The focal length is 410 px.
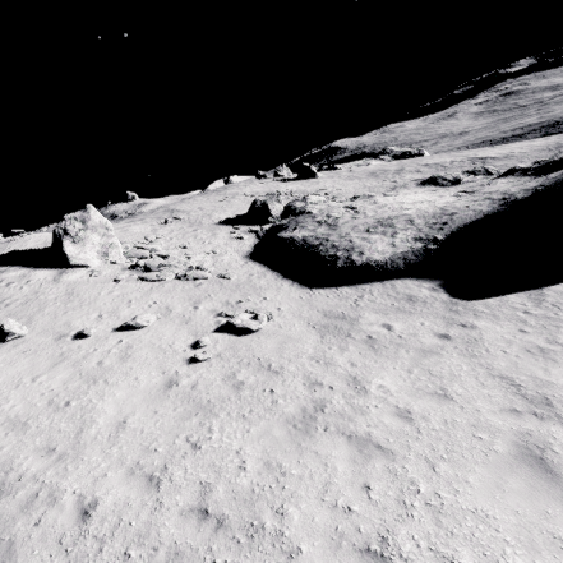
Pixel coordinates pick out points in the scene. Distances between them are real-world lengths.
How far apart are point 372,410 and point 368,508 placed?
8.56 feet

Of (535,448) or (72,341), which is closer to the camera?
(535,448)

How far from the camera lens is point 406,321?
1325cm

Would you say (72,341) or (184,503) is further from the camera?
(72,341)

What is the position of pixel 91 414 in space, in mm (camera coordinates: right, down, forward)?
(-4520, 3130, 10046)

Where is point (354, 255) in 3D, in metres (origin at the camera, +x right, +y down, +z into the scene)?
(3.38, -1.22, 18.75)

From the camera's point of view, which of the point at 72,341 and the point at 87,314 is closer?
the point at 72,341

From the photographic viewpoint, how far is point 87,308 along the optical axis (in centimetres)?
1678

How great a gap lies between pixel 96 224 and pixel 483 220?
2040cm

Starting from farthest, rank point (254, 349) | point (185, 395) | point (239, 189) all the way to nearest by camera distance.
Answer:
point (239, 189), point (254, 349), point (185, 395)

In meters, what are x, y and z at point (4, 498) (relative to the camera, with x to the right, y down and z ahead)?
(-4.99, 3.89, 7.74)

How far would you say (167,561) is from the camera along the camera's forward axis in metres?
5.99

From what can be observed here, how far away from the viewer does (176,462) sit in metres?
7.98

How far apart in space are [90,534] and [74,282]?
49.9 feet

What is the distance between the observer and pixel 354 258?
18.6 metres

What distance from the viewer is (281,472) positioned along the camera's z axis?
7.26m

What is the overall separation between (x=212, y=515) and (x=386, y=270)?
531 inches

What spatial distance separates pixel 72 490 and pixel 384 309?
34.6 feet

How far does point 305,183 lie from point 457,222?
130 ft

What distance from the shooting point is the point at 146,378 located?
37.6 feet

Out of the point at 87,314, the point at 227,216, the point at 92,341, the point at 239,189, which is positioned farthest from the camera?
the point at 239,189

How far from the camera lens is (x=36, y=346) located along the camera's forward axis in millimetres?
13788

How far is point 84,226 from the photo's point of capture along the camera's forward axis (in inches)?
902
